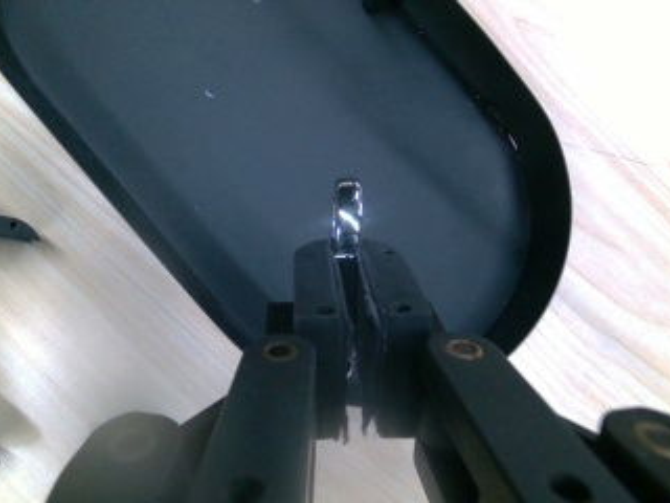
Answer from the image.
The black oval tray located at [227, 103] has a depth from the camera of 20.0 centimetres.
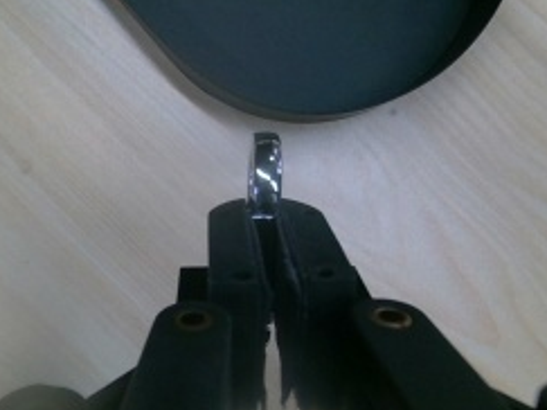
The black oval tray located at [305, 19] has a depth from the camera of 21.5 centimetres.
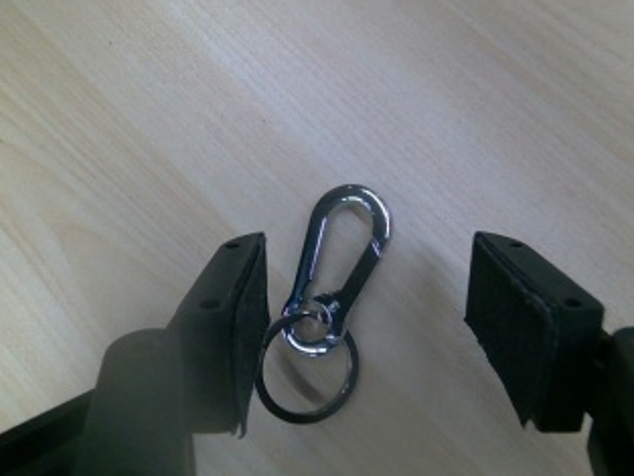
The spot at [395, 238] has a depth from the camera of 12.8 centimetres.
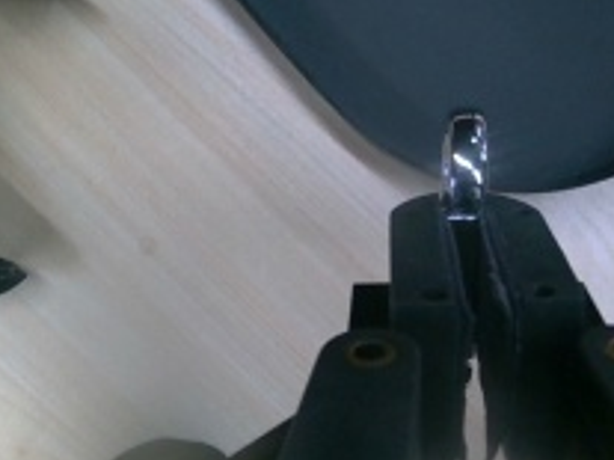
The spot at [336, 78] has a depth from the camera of 21.7 centimetres.
